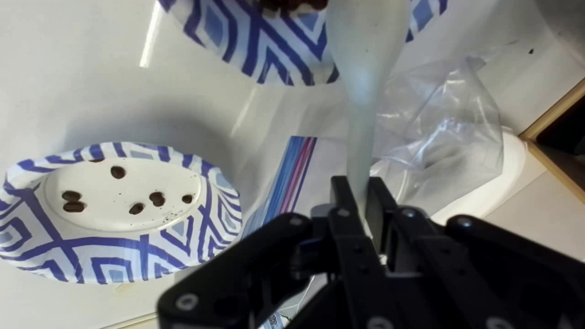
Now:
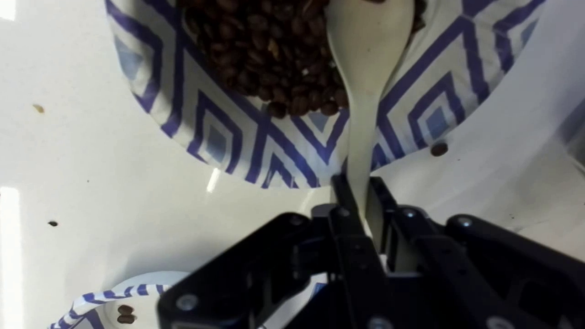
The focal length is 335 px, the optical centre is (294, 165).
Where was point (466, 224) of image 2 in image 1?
on the gripper
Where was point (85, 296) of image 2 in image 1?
[21, 164]
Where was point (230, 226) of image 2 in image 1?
[189, 82]
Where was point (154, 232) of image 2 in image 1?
[96, 92]
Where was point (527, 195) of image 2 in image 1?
[485, 42]
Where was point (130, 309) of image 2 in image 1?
[78, 195]
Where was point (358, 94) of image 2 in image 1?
out of view
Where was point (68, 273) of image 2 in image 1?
out of view
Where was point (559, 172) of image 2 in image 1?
[517, 15]
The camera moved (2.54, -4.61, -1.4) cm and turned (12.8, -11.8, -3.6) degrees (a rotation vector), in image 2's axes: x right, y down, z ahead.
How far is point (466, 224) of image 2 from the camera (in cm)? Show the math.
Same point in image 1: it moves with the camera, so can't triangulate
Depth by eye ≈ 11.9 cm
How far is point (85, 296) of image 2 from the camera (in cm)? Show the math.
Same point in image 1: (21, 164)
Lens distortion: small
Without the rotation = (21, 164) rotated by (-12.8, 11.8, 3.6) degrees = (115, 222)
Disparity in y = 222 − 296 = -74 px
Pixels from centre = 222 − 165 = 57 px
Depth = (focal length × move down − pixels from centre × move ahead) ÷ disparity = (335 × (-4.61) − 57 × (-1.4)) ÷ (-74) = (-1544.35 − (-79.8)) ÷ (-74) = -1464.55 ÷ (-74) = 19.8 cm
